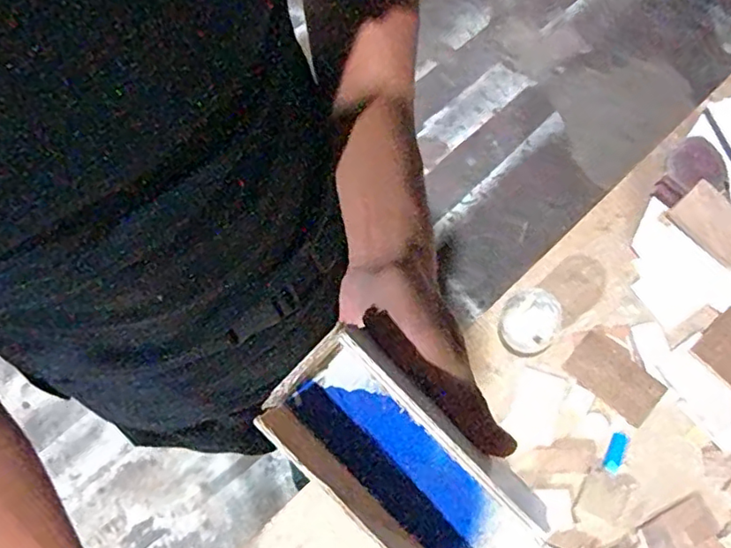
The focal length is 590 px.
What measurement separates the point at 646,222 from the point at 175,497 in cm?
119.1

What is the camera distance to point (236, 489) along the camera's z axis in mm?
1400

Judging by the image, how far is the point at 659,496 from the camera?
2.001ft

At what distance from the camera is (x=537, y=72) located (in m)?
1.753

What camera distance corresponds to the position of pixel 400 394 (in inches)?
10.07

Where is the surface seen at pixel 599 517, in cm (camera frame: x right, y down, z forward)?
(25.6, 26.7, 60.7)

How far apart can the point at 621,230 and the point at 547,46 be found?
1.278 metres

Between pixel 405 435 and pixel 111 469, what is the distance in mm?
1305

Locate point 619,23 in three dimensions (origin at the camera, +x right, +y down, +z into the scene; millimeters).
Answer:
(797, -780, 1791)

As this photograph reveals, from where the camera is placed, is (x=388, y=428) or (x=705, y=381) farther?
(x=705, y=381)

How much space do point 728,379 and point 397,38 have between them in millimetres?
546

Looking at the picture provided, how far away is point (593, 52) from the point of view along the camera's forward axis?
177.9cm

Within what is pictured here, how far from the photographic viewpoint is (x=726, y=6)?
1725mm

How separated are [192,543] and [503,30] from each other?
1.684 metres

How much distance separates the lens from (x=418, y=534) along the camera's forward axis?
27.6 centimetres

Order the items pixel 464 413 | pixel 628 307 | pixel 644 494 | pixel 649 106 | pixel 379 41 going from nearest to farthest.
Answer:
1. pixel 464 413
2. pixel 379 41
3. pixel 644 494
4. pixel 628 307
5. pixel 649 106

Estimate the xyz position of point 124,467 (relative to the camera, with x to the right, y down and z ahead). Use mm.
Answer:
(-542, 446, 1394)

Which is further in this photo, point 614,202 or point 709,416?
point 614,202

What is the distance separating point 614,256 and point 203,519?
1118 mm

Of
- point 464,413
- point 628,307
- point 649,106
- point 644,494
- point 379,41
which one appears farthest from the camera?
point 649,106

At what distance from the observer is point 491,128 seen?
1.681 m

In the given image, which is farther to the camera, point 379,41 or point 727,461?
point 727,461

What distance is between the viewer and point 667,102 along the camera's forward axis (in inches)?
65.74
